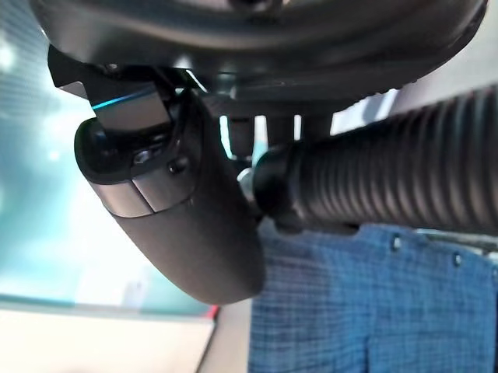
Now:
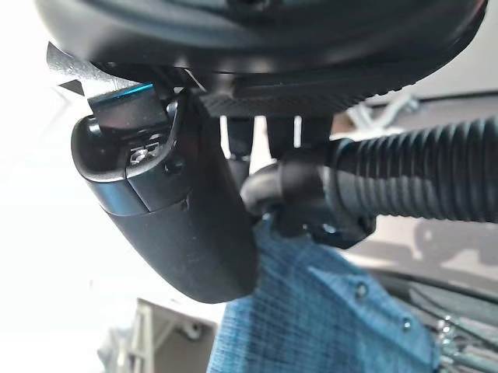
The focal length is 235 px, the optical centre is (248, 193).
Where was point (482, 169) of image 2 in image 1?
on the gripper
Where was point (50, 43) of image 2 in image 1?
on the gripper
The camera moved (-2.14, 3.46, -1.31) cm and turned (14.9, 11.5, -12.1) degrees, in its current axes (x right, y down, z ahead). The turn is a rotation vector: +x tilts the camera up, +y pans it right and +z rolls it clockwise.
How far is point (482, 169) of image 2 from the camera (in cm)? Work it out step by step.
Same point in image 1: it moves with the camera, so can't triangulate
Depth by eye ≈ 4.7 cm
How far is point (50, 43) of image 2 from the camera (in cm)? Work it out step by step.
Same point in image 1: it moves with the camera, so can't triangulate
Depth by eye ≈ 4.5 cm
